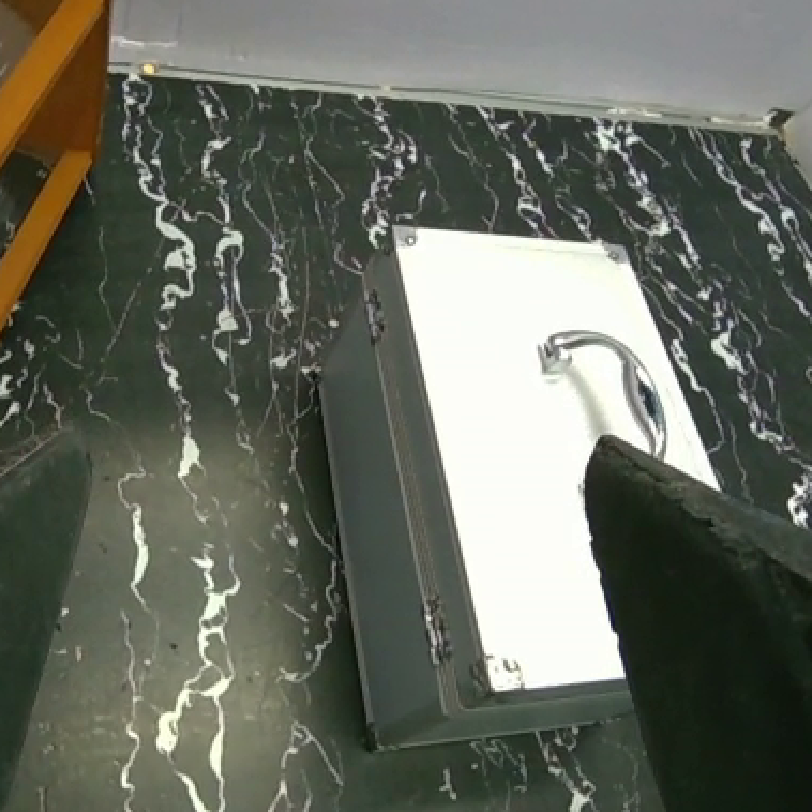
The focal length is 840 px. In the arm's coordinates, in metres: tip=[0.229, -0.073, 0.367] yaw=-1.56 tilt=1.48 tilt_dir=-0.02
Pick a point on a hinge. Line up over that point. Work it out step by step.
Hinge: pixel (435, 628)
Where the gripper would land: (125, 756)
Offset right in the picture ~ 0.122 m
Offset up in the picture ~ 0.044 m
Picture right, in the arm's axes = (cos(yaw), sin(yaw)) = (cos(-1.56), sin(-1.56)) = (0.011, -1.000)
Picture up, in the arm's axes = (-sin(yaw), cos(yaw)) = (1.000, 0.011)
Move = offset right * picture right + offset up * picture up = 0.122 * (0.011, -1.000) + 0.044 * (1.000, 0.011) = (0.045, -0.122) m
New position = tip + move = (0.229, -0.073) + (0.045, -0.122) = (0.274, -0.195) m
Length of the move = sqrt(0.045**2 + (-0.122)**2) = 0.130 m
Lined up before the move (within 0.02 m)? 0.130 >= 0.02, so no
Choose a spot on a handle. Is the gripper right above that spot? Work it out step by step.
Handle: pixel (555, 350)
Where the gripper would land: (125, 756)
Offset right in the picture ~ 0.178 m
Offset up in the picture ~ 0.181 m
Picture right, in the arm's axes = (cos(yaw), sin(yaw)) = (cos(-1.56), sin(-1.56)) = (0.011, -1.000)
Picture up, in the arm's axes = (-sin(yaw), cos(yaw)) = (1.000, 0.011)
Move = offset right * picture right + offset up * picture up = 0.178 * (0.011, -1.000) + 0.181 * (1.000, 0.011) = (0.183, -0.176) m
New position = tip + move = (0.229, -0.073) + (0.183, -0.176) = (0.412, -0.249) m
Length of the move = sqrt(0.183**2 + (-0.176)**2) = 0.254 m
Lined up (within 0.02 m)? 0.254 >= 0.02, so no
